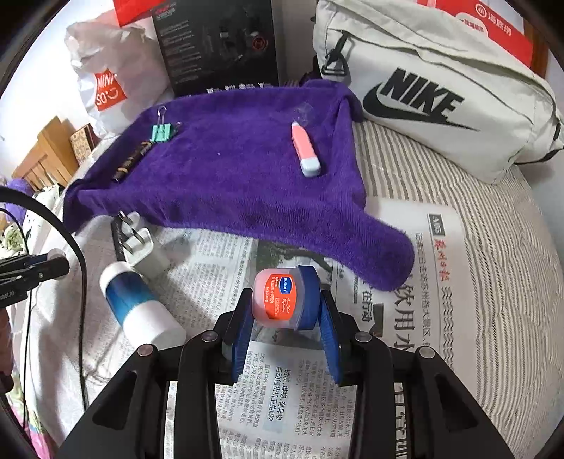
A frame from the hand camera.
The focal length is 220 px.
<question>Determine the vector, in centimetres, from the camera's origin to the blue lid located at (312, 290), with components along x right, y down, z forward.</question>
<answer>(1.3, 2.5, 10.6)</answer>
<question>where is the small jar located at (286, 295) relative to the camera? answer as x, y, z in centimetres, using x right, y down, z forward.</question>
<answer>(0.0, 2.8, 10.6)</answer>
